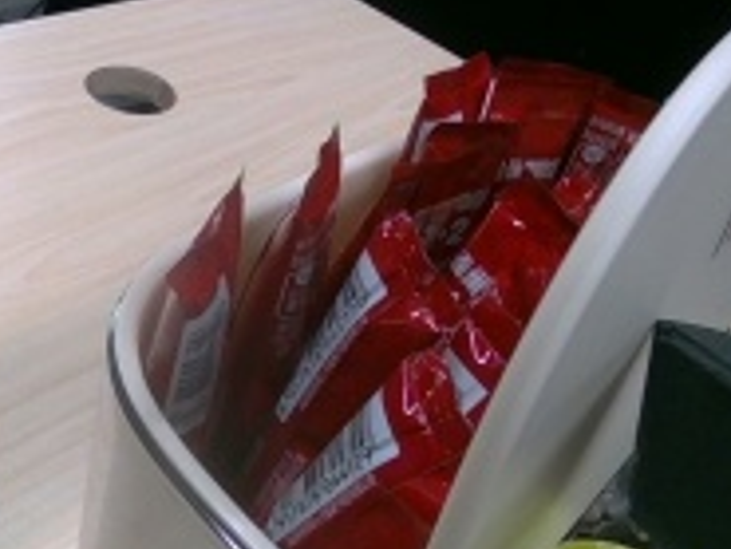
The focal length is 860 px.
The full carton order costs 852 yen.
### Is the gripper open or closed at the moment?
I can't tell, because no gripper can be clearly made out in the photo.

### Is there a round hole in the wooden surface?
Yes, there is.

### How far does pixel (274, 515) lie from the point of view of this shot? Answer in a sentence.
I'd say 5.6 inches.

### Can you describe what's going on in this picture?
An open off-white container is filled with shiny red packets, some of them showing white labels with barcodes. It stands in front of a light wood-grain surface with a round hole in it. A dark object sits at the lower right, and the background at the top is very dark.

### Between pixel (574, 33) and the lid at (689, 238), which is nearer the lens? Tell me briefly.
Closer: the lid at (689, 238)

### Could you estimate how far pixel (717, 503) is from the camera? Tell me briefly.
Roughly 3.3 inches.

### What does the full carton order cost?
852 yen

